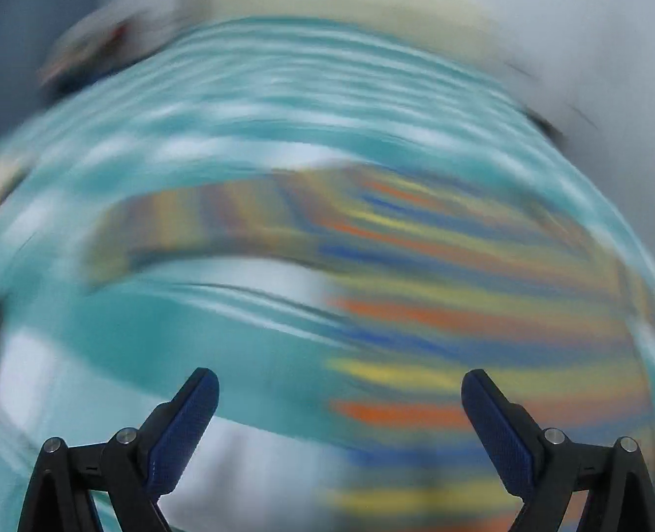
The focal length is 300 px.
Tell me if the point at (109, 319) is nearer to the camera than 10in. Reply YES or NO.
YES

Let me know the depth of the point at (200, 49).
approximately 39.4in

Depth comparison between the point at (275, 185) and the point at (437, 412): which is farther?
the point at (275, 185)

Is the point at (265, 105) located more distant from the camera compared to the point at (311, 196)? Reply YES or NO.
YES

Estimate the distance between the camera and the point at (524, 349).
approximately 8.1in

Calculate the distance from the point at (265, 105) to the point at (200, 49).
approximately 36.9in

Please compute the straight-line distance between the point at (437, 412) and the point at (524, 349).
approximately 4.1in

How much distance lies between the point at (275, 185) and the point at (311, 196), point to point?
approximately 1.6in

